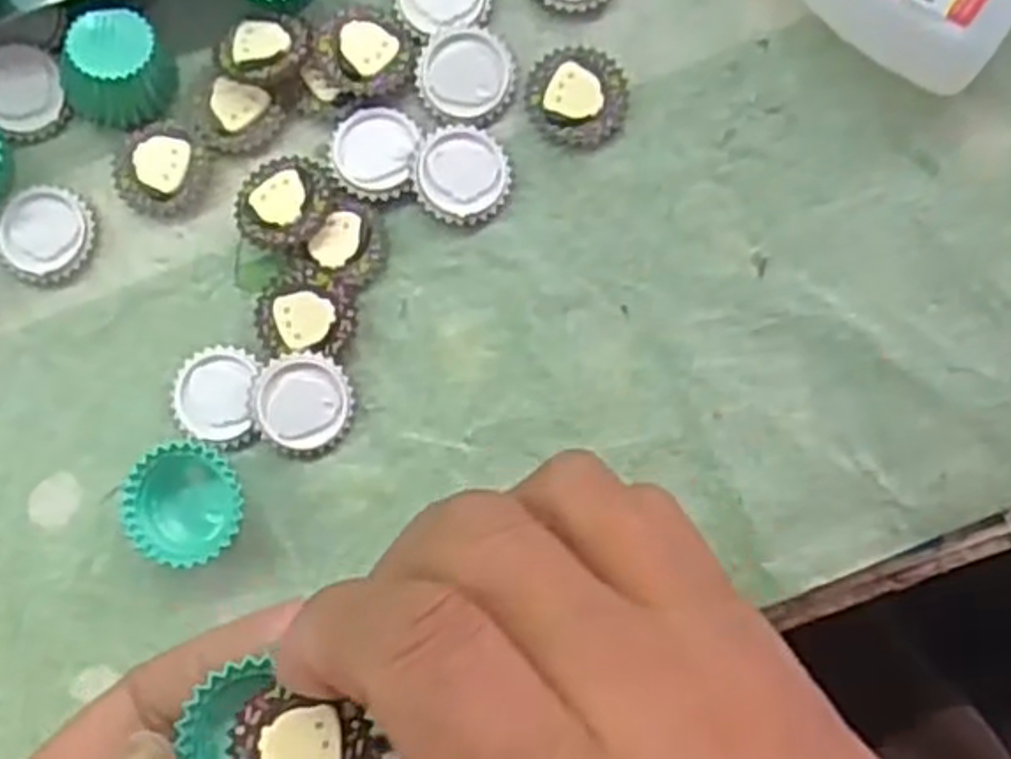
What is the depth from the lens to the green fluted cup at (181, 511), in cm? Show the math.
Edge pixels: (181, 440), (181, 568)
Physical span parallel to the image plane ≈ 3.4 cm
Apparent span = 568 - 440 = 128 px
Focal length ≈ 1090 px
Depth = focal length × physical span / apparent span = 1090 × 3.4 / 128 = 29.0 cm
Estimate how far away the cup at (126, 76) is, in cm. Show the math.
Edge pixels: (122, 7), (122, 130)
Physical span parallel to the image plane ≈ 3.4 cm
Apparent span = 130 - 7 = 123 px
Depth = focal length × physical span / apparent span = 1090 × 3.4 / 123 = 30.1 cm
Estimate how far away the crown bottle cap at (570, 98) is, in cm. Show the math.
Edge pixels: (523, 98), (629, 98)
Physical span parallel to the image plane ≈ 3.0 cm
Apparent span = 629 - 523 = 106 px
Depth = focal length × physical span / apparent span = 1090 × 3.0 / 106 = 30.8 cm
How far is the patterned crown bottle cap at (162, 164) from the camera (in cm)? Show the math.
Edge pixels: (113, 170), (212, 170)
Physical span parallel to the image plane ≈ 2.8 cm
Apparent span = 212 - 113 = 99 px
Depth = focal length × physical span / apparent span = 1090 × 2.8 / 99 = 30.8 cm
